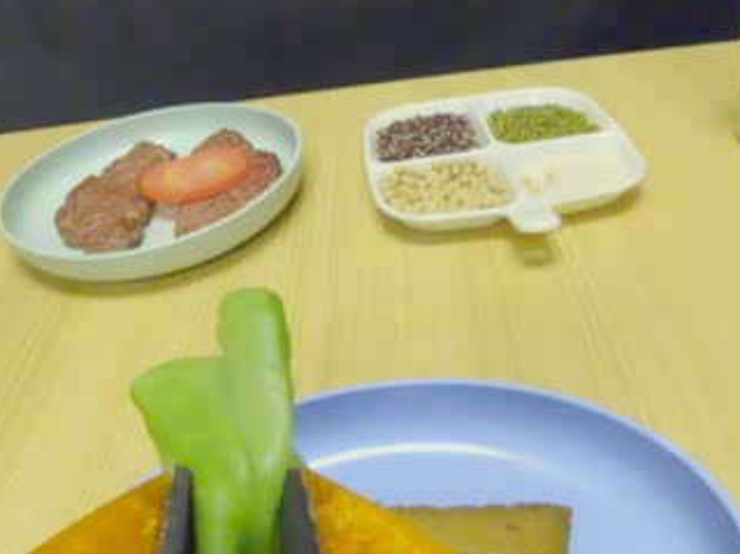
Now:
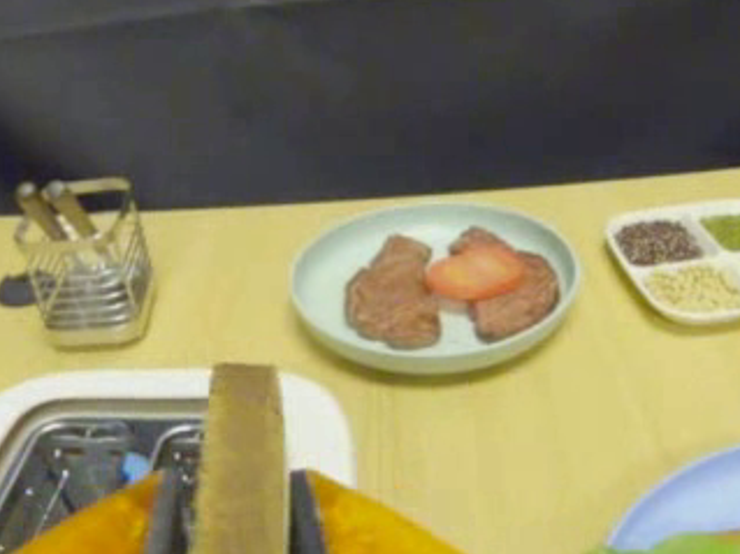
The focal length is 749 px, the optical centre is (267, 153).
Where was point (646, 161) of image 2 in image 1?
[478, 59]
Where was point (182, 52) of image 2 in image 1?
out of view
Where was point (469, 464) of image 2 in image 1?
[96, 374]
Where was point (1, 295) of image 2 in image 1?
out of view
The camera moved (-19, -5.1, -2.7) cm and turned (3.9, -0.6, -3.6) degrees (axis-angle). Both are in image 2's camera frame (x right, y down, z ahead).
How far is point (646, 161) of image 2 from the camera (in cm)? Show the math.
Same point in image 1: (478, 59)
Lens distortion: too large to triangulate
Depth ~ 78.1 cm
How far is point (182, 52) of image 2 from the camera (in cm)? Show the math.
Same point in image 1: out of view, so can't triangulate
Depth ~ 78.7 cm
